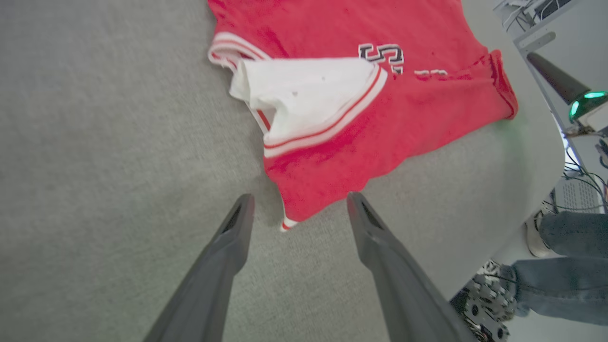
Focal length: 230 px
### So how far away from us is pixel (111, 129) in this picture?
It's about 16.6 cm away.

### As seen in the photo, which lies farther from the camera: pixel (230, 23) or pixel (439, 212)?
It's pixel (439, 212).

### Find the distance between pixel (103, 294) and the camera.
Approximately 14.0 cm.

